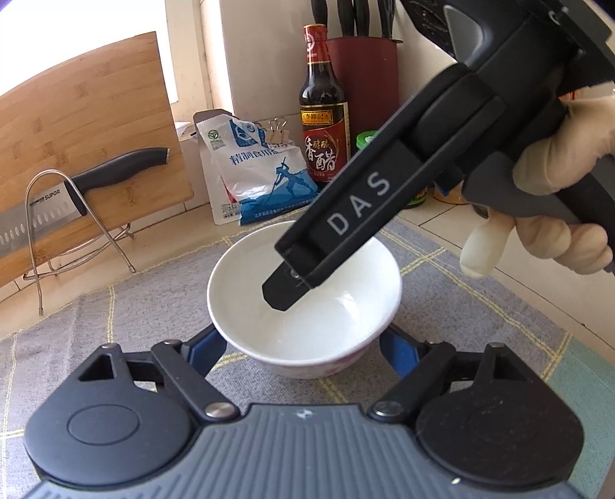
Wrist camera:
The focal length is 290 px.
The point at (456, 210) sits 0.34 meters from the camera.
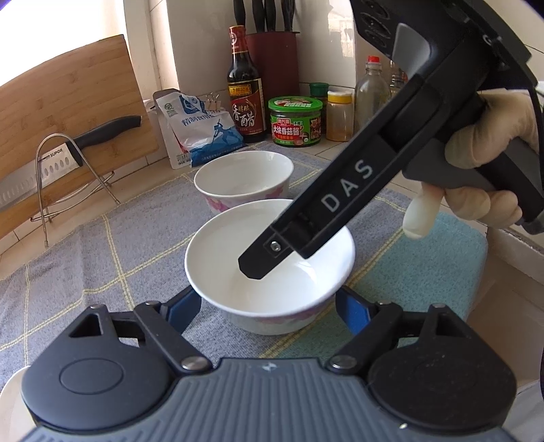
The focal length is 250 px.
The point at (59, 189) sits 0.29 meters from the camera.
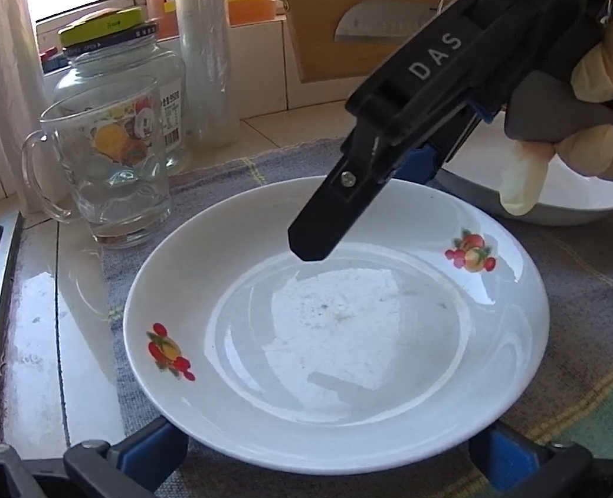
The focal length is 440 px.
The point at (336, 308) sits 0.20 meters from the camera.
